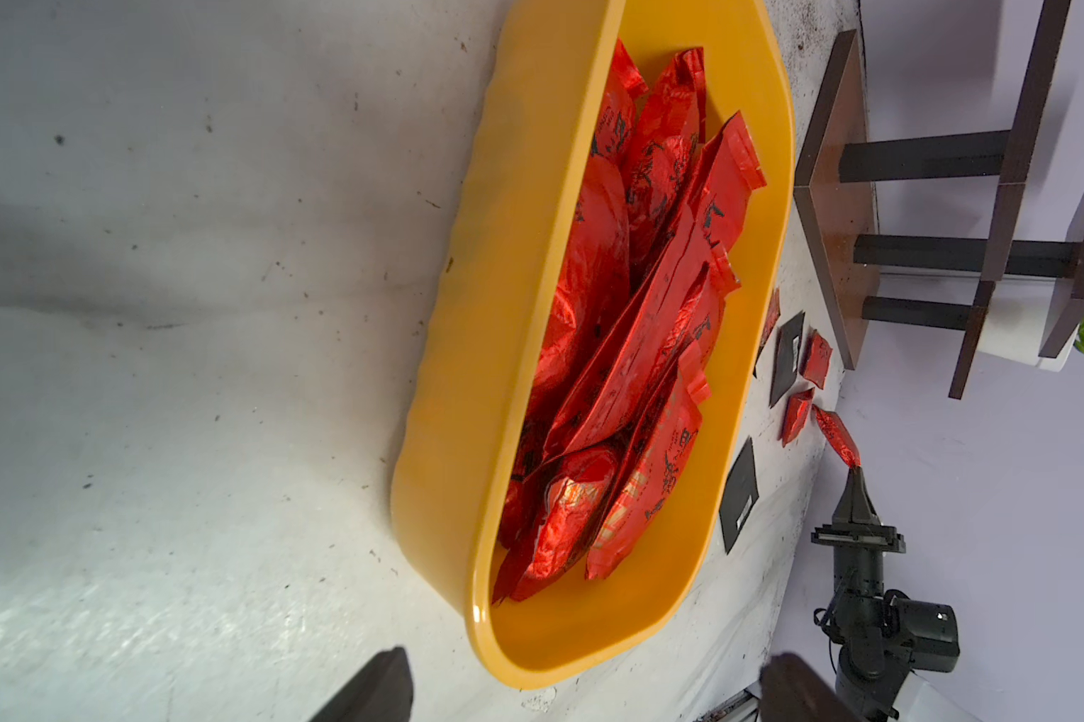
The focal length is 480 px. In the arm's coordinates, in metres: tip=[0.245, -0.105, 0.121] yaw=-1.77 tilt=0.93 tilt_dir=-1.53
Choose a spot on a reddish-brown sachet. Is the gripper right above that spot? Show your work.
Reddish-brown sachet: pixel (672, 419)
Going straight down, the gripper lands at: (336, 516)
Gap right in the image ~ 0.132 m
Gap up in the image ~ 0.008 m
Image right, in the arm's axes = (cos(yaw), sin(yaw)) = (cos(-1.77), sin(-1.77)) = (-0.198, -0.980)
Image up, in the arm's axes = (-sin(yaw), cos(yaw)) = (0.980, -0.198)
Move = gap right * image right + gap up * image up = 0.132 * (-0.198, -0.980) + 0.008 * (0.980, -0.198) = (-0.018, -0.131) m
New position = tip + move = (0.245, -0.105) + (-0.018, -0.131) = (0.227, -0.236) m
Distance to move = sqrt((-0.018)**2 + (-0.131)**2) = 0.132 m
Lined up (within 0.02 m)? 0.132 >= 0.02, so no
